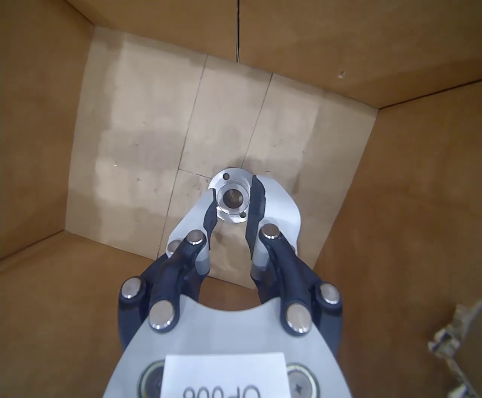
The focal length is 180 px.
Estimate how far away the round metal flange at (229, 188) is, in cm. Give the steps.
True span ≈ 5.4 cm
Edge pixels: (225, 221), (232, 167)
Span in pixels = √((232 − 225)² + (221 − 167)²) = 54 px
Depth = focal length × true span / span in pixels = 180 × 5.4 / 54 = 18.0 cm
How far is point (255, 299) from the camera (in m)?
0.198
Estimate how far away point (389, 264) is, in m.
0.114
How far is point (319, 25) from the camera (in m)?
0.092
